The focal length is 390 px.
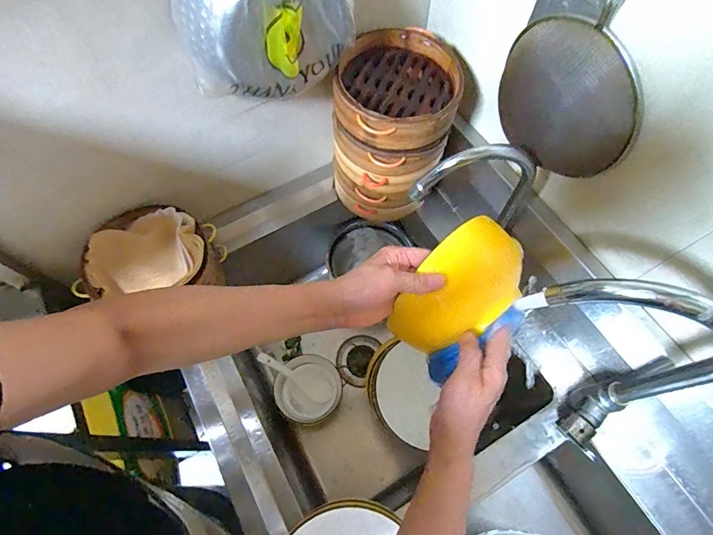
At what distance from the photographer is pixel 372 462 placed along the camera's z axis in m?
0.811

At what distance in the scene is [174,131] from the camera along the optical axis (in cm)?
55.6

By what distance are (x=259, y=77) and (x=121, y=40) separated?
0.498ft

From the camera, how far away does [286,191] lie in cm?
76.7

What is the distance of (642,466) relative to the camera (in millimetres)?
583

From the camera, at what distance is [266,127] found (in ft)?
2.087

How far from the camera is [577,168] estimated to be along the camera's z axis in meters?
0.494

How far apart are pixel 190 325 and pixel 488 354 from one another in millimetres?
299

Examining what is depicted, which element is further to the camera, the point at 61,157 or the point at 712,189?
the point at 61,157

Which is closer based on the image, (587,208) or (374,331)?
(587,208)

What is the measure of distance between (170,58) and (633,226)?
59.5 cm

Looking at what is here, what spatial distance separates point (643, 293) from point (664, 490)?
41.0 centimetres

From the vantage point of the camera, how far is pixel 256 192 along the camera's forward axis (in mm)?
742

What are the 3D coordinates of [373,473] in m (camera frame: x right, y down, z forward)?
(0.035, 0.417, 0.796)

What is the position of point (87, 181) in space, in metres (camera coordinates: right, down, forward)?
(-0.374, -0.119, 0.546)

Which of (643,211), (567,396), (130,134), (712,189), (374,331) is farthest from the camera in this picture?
(374,331)

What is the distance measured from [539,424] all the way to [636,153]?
0.394m

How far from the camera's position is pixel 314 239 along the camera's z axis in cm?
83.5

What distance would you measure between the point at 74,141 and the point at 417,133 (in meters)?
0.437

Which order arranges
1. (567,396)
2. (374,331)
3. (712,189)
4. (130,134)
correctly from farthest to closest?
(374,331) → (567,396) → (130,134) → (712,189)

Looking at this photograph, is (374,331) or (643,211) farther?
(374,331)

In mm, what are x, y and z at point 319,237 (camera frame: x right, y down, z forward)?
(-80, -63, 838)

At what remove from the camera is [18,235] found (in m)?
0.548
